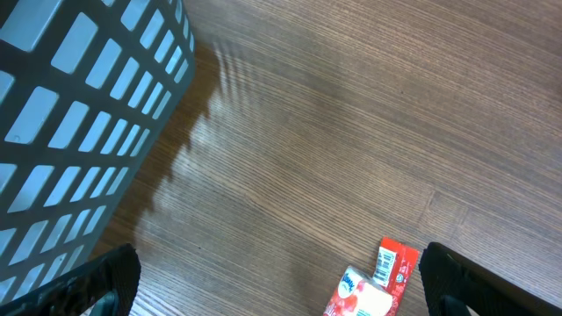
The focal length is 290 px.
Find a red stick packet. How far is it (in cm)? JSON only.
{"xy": [397, 260], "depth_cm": 27.0}
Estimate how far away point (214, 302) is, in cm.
27.4
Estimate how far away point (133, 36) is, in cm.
16.1
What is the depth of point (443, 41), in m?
0.30
